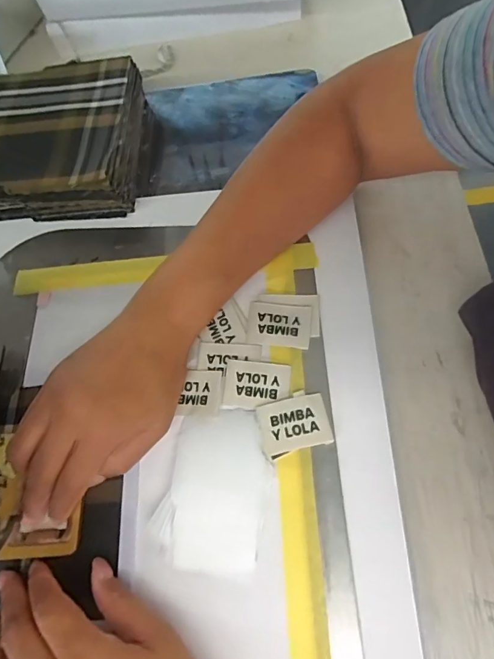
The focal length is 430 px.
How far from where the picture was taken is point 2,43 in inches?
21.15

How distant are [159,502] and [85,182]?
25.1cm

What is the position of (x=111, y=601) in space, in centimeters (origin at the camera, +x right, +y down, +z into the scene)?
(-8.0, 15.9, 27.3)

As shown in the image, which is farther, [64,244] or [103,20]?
[103,20]

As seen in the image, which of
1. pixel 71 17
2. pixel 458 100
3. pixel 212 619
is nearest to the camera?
pixel 458 100

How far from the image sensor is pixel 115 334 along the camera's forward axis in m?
0.294

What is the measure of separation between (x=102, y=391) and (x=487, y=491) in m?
0.264

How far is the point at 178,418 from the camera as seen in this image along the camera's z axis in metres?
0.324

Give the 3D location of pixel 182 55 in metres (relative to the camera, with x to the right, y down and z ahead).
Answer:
(-0.077, -0.326, 0.478)

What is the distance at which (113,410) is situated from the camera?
0.906 feet

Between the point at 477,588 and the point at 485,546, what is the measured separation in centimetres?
2.5

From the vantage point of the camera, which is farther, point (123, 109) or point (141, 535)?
point (123, 109)

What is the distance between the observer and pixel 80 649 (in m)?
0.243

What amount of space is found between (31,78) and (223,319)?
0.310 m

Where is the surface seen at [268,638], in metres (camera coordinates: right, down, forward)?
(0.013, 0.181, 0.272)

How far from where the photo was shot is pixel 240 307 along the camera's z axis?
344mm

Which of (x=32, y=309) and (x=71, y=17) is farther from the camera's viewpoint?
(x=71, y=17)

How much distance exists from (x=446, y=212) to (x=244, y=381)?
232 millimetres

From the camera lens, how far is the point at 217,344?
0.335 metres

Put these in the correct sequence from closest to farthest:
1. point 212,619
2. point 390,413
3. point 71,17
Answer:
point 212,619 → point 390,413 → point 71,17

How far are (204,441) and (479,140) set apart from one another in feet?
0.876

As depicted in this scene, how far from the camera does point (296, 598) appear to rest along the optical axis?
0.274 metres

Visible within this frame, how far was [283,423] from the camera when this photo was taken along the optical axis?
0.307 m
